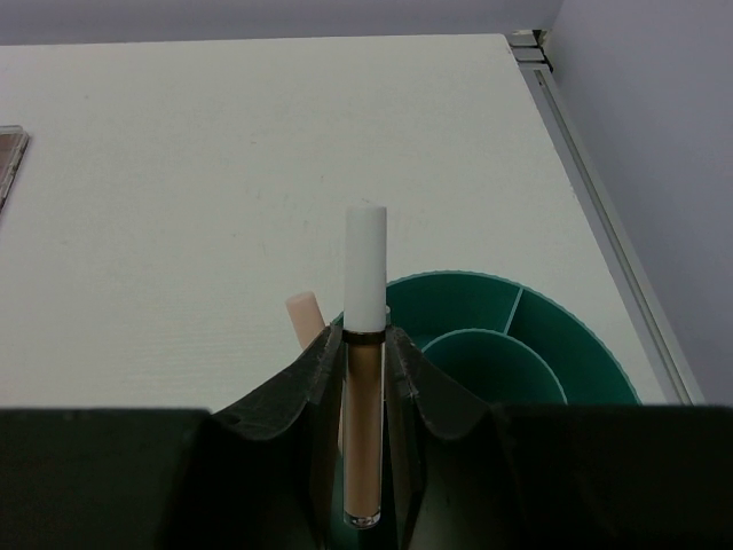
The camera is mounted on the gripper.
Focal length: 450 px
Q: Which of the teal tub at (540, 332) or the pale pink tube at (304, 319) is nearest the gripper's fingertips?
A: the pale pink tube
Q: Left/right offset of the white-capped beige tube at (365, 378) with respect to the end effector?
A: 0.1 cm to the right
